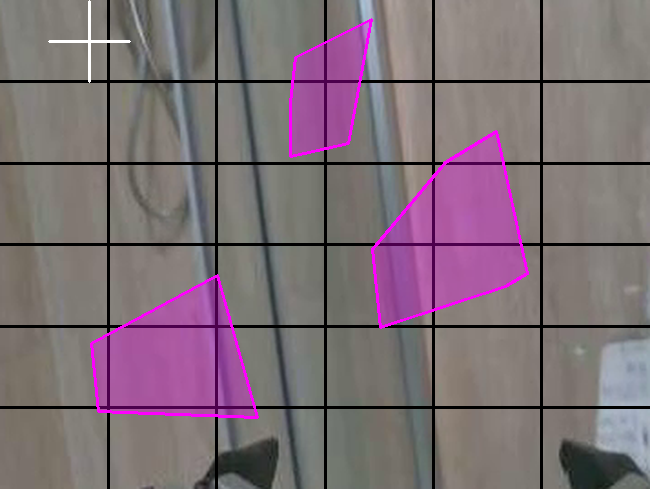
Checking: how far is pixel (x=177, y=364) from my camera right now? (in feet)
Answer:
About 4.0 feet
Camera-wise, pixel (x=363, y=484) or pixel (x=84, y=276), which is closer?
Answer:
Pixel (x=363, y=484)
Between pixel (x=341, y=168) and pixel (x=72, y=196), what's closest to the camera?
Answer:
Pixel (x=341, y=168)
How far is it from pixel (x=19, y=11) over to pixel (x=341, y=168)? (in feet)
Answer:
About 2.6 feet
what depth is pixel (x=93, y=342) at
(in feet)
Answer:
About 4.3 feet
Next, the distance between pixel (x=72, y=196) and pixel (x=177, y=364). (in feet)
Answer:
About 1.2 feet
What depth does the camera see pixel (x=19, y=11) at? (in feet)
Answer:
About 4.4 feet
